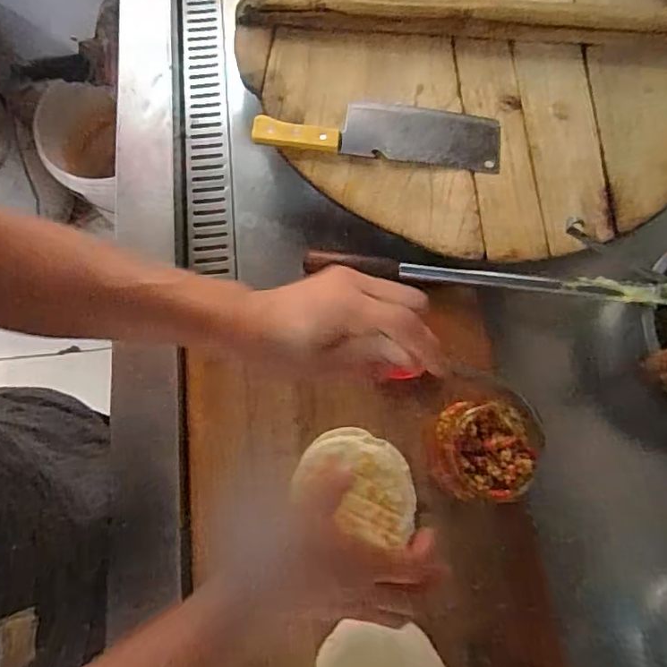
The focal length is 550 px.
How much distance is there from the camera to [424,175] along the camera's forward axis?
57.9 cm

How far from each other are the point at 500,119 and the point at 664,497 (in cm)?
43.8

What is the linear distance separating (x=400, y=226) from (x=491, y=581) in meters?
0.345

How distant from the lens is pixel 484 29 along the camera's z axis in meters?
0.603

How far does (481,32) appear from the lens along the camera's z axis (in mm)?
607

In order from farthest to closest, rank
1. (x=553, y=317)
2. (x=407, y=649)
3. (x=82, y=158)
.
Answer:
1. (x=82, y=158)
2. (x=553, y=317)
3. (x=407, y=649)

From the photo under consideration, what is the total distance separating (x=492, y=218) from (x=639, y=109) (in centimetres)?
22.6

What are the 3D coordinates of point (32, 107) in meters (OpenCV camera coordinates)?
(-0.665, -0.501, 1.113)

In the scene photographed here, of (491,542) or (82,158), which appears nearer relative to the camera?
(491,542)

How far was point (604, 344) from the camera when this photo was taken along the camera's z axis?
66.0 centimetres

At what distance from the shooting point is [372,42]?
2.012 feet

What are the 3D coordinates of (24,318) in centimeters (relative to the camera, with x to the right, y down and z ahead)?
(-20.8, -1.2, 35.9)

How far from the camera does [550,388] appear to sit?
0.695 meters

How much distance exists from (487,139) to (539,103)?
0.080m

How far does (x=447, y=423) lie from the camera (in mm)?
486

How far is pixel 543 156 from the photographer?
1.952 ft

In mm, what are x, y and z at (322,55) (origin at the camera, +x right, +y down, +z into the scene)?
(-13, -332, 610)

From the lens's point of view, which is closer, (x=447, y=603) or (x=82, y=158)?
(x=447, y=603)

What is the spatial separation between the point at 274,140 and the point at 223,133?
4.45 inches

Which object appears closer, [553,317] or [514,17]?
[514,17]

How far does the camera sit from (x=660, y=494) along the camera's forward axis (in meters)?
0.636

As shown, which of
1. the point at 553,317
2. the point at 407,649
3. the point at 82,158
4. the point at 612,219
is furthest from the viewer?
the point at 82,158

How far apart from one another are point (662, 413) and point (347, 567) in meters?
0.419
